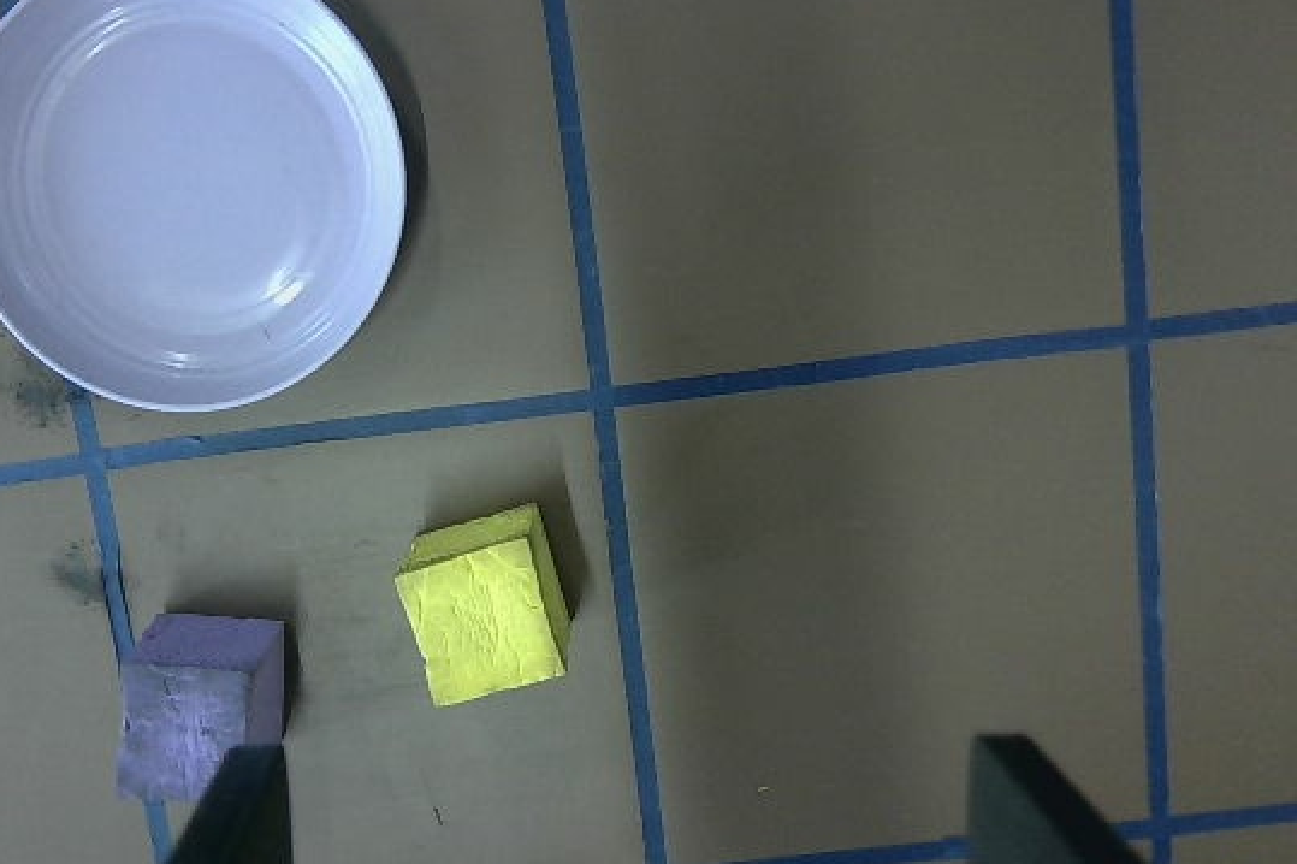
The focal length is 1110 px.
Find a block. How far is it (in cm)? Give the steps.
Position in the image: (475, 581)
Endpoints: (461, 526), (507, 688)
Size in pixels = sqrt((507 - 461)^2 + (688 - 526)^2) = 168 px
True size: about 7.3 cm
Distance from the camera = focal length * true size / size in pixels = 1110 * 7.3 / 168 = 48.2 cm
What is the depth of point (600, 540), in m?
0.520
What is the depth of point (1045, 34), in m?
0.481
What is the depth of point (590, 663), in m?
0.528
